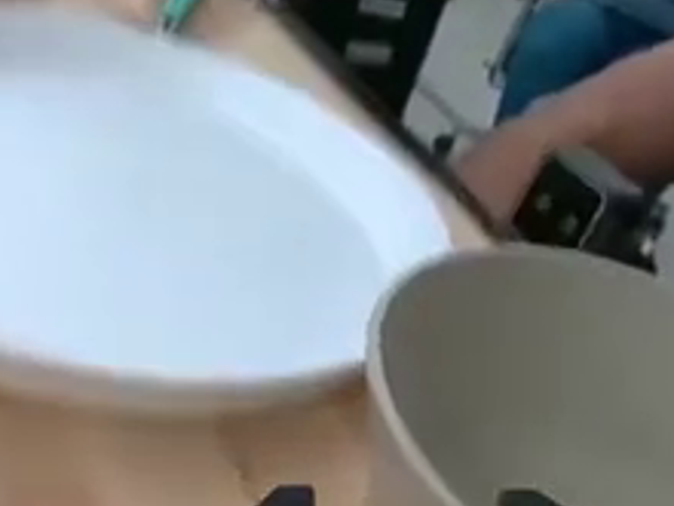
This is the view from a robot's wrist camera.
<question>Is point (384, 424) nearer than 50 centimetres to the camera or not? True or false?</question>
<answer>True</answer>
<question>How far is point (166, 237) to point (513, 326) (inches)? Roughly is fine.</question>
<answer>Going straight from point (166, 237) to point (513, 326) covers 6 inches.</answer>
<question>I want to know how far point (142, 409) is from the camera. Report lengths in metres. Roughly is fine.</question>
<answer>Seen from the camera, point (142, 409) lies at a depth of 0.29 metres.</answer>
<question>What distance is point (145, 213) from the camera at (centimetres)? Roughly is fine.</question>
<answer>The range from the camera to point (145, 213) is 40 centimetres.</answer>
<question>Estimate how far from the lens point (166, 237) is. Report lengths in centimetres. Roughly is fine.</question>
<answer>From the viewpoint of this photo, point (166, 237) is 39 centimetres away.</answer>
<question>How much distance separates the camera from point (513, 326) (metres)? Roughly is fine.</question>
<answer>Relative to the camera, point (513, 326) sits at a depth of 0.32 metres.</answer>
